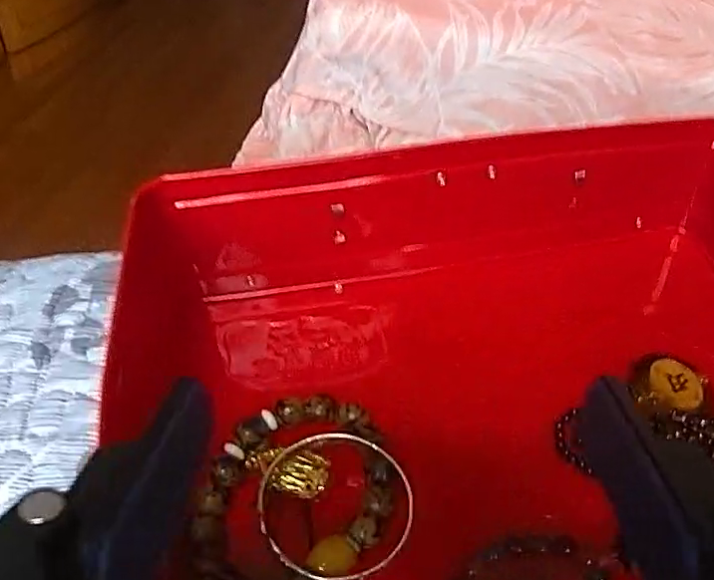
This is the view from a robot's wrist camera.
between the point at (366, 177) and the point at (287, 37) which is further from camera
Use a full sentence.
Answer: Between the point at (366, 177) and the point at (287, 37), the object deeper in the scene is the point at (287, 37).
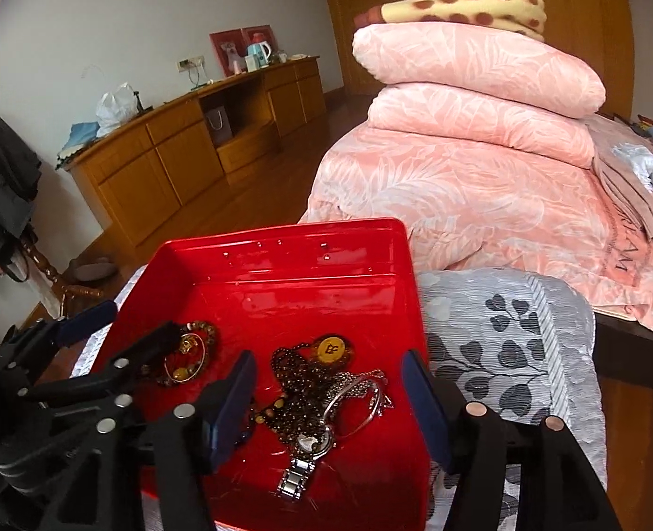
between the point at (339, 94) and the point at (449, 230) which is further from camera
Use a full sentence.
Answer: Between the point at (339, 94) and the point at (449, 230), the object deeper in the scene is the point at (339, 94).
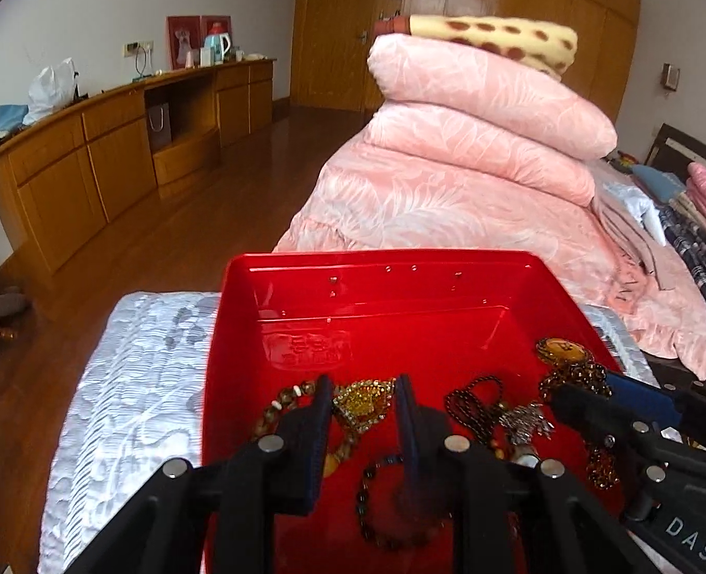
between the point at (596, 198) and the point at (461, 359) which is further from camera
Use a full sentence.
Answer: Between the point at (596, 198) and the point at (461, 359), the object deeper in the scene is the point at (596, 198).
